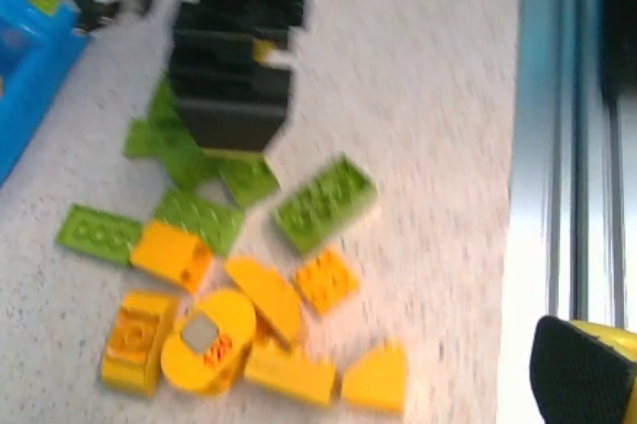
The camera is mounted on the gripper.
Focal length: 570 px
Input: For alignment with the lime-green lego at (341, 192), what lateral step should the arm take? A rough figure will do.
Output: 0.05 m right.
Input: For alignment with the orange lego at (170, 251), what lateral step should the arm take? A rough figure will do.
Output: 0.06 m left.
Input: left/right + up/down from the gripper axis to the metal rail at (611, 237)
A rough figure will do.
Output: The sideways and vertical offset from the gripper's axis to the metal rail at (611, 237) is 0.20 m right and 0.13 m down.
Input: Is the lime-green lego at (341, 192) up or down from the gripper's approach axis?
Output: To aim directly at the lime-green lego at (341, 192), the end effector must shift, in its own frame, down.
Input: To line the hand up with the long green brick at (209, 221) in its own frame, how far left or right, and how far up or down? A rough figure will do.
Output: Move the gripper 0.04 m left and 0.15 m down.
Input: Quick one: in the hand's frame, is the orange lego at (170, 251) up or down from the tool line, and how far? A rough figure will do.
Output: The gripper's vertical error to the orange lego at (170, 251), expressed in its own frame, is 0.15 m down.
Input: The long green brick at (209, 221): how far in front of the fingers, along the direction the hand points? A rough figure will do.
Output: About 0.25 m along the axis.
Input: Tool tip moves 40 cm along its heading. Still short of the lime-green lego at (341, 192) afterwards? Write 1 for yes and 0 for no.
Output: 0
